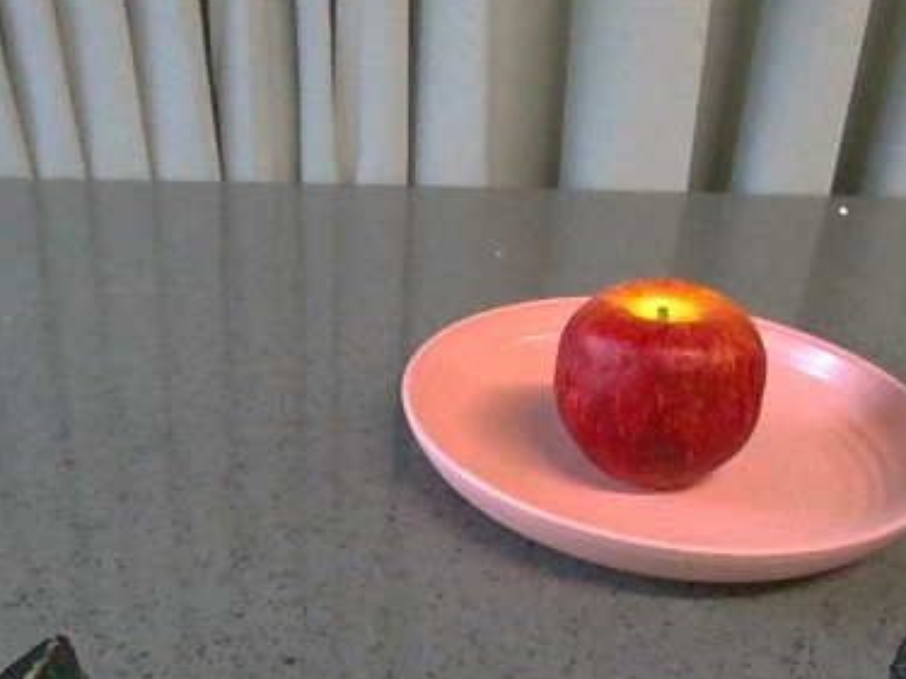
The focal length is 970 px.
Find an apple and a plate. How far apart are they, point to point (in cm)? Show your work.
Apple: pixel (660, 358), depth ≈ 30.8 cm
Plate: pixel (844, 467), depth ≈ 35.4 cm
Difference across the image ≈ 8.9 cm
Depth difference = 35.4 - 30.8 = 4.6 cm
Distance = √(difference across the image² + depth difference²) = √(8.9² + 4.6²) = 10.0 cm
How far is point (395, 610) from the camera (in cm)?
29.2
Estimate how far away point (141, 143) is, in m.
0.71
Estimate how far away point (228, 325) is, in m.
0.49
